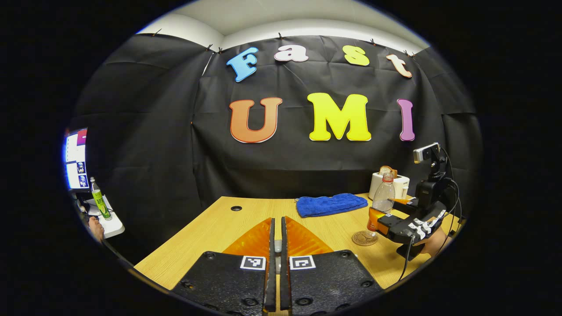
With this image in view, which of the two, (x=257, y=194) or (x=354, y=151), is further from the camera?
(x=257, y=194)

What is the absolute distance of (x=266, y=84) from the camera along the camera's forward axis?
0.75 m

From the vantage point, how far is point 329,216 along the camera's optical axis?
0.52 meters

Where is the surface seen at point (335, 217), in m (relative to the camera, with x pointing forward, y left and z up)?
(0.505, -0.234, -0.268)

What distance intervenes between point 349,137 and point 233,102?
70.6 cm

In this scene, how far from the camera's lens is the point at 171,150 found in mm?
611

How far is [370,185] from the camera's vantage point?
0.63 m

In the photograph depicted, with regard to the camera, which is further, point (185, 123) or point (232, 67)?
point (232, 67)

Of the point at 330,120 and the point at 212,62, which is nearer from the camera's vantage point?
the point at 330,120

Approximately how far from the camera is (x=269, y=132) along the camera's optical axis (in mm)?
727

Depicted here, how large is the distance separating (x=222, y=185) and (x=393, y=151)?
41.00 inches

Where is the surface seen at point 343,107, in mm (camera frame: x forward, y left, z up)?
(660, -354, 326)

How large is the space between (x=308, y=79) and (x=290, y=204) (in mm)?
802

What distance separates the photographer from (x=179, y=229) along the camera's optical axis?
59.6cm

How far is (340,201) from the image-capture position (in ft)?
1.94

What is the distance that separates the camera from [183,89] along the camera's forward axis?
63.4 cm

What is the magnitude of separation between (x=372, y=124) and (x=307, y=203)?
23.62 inches

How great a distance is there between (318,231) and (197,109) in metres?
0.99

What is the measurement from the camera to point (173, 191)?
0.61m

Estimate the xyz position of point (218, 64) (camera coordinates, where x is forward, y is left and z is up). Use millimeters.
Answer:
(773, 468, 851)

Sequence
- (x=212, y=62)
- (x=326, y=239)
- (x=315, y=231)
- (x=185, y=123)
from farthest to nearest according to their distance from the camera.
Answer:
(x=212, y=62) → (x=185, y=123) → (x=315, y=231) → (x=326, y=239)

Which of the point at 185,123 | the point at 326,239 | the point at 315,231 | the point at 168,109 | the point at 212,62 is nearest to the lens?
the point at 326,239

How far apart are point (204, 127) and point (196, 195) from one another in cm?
47.8
